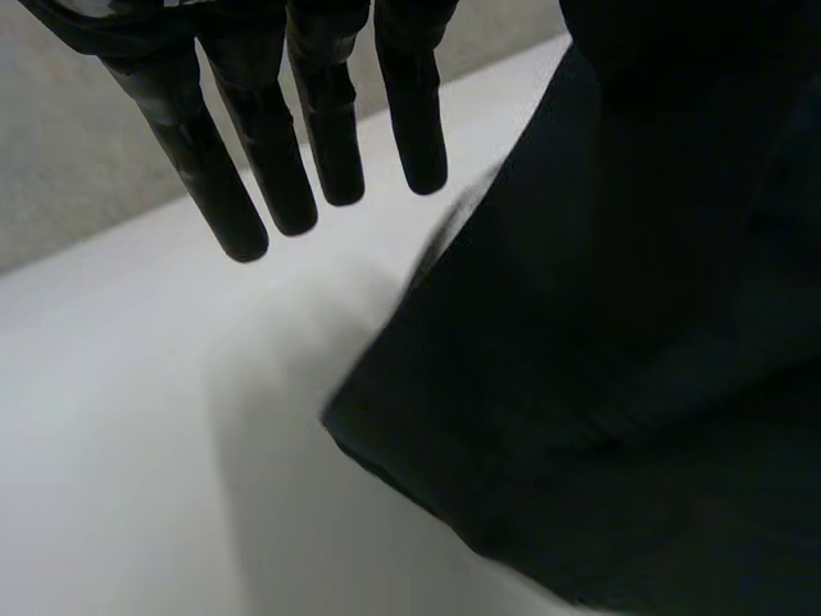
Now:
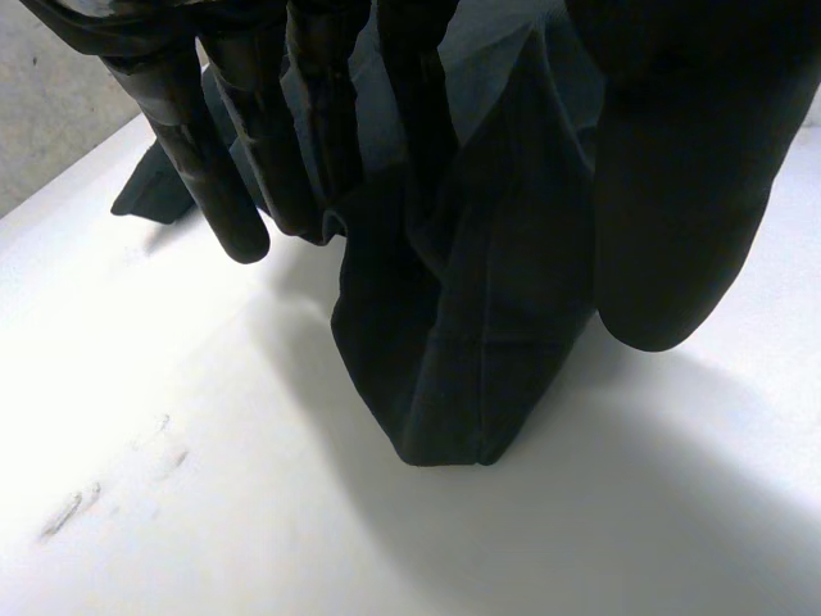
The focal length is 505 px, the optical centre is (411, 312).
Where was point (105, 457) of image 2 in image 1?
out of view
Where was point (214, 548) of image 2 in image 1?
out of view
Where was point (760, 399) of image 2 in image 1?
out of view
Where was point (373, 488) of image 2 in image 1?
out of view
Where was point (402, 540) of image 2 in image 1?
out of view
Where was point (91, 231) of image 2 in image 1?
[204, 294]
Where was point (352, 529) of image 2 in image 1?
out of view
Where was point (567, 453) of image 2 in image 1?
out of view
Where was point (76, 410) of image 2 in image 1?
out of view
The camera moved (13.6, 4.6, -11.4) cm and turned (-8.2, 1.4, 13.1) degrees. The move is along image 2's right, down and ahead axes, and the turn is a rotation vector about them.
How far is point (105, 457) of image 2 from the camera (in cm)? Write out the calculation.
In image 1: out of view, so can't triangulate
Estimated depth ≈ 27.2 cm
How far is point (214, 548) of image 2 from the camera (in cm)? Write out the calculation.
In image 1: out of view, so can't triangulate
Estimated depth ≈ 22.3 cm
